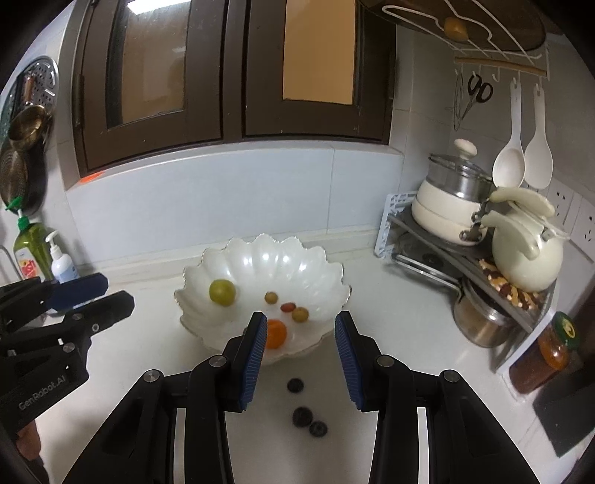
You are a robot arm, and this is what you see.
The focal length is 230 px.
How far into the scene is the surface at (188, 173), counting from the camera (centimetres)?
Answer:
36.8 centimetres
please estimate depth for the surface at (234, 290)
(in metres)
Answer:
0.386 metres
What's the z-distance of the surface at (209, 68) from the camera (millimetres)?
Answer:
312 millimetres
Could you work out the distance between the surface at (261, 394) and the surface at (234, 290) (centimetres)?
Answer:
18.4 centimetres
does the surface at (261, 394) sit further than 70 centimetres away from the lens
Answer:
no
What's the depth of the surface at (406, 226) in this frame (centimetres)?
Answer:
42.4 centimetres
